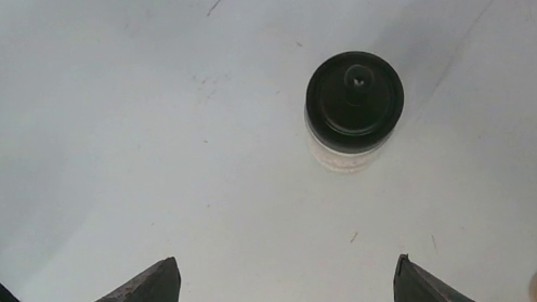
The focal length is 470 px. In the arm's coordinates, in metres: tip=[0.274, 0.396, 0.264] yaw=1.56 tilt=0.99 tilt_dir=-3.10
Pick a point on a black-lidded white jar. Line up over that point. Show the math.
Black-lidded white jar: pixel (354, 96)
Spot straight below the gripper: (310, 263)
Offset right in the image ≈ 0.031 m
Offset up in the image ≈ 0.097 m
Image right, in the arm's axes = (cos(yaw), sin(yaw)) = (cos(1.56), sin(1.56)) = (0.011, 1.000)
Image up, in the arm's axes = (-sin(yaw), cos(yaw)) = (-1.000, 0.011)
Move = offset right × image right + offset up × image up = 0.031 × (0.011, 1.000) + 0.097 × (-1.000, 0.011) = (-0.097, 0.032) m
Goal = tip + move = (0.274, 0.396) + (-0.097, 0.032) = (0.177, 0.428) m
Length of the move = √((-0.097)² + 0.032²) = 0.102 m
Lined up before moving (within 0.02 m)? 0.102 ≥ 0.02, so no
